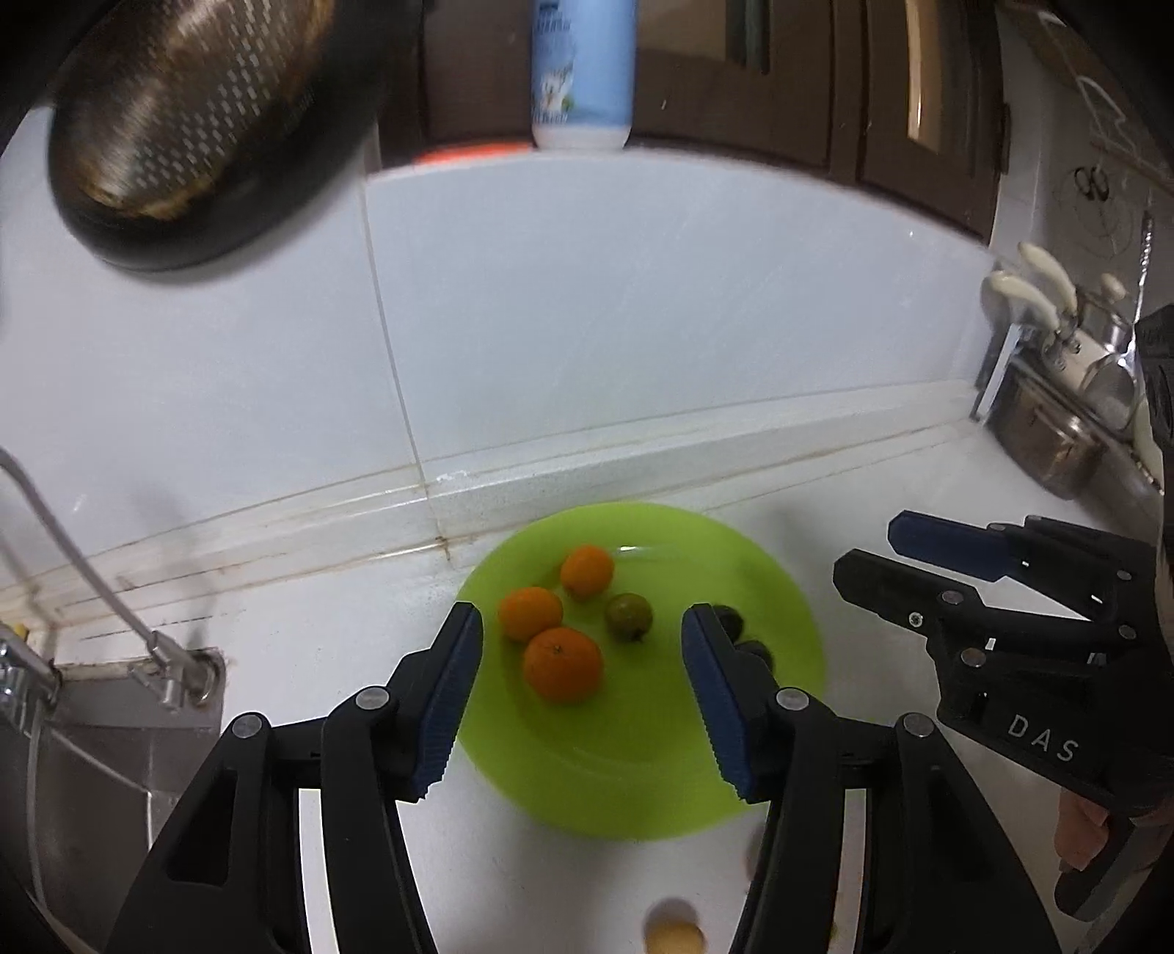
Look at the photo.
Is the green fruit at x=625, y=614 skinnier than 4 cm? yes
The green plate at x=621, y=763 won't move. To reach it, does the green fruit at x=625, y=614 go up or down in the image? down
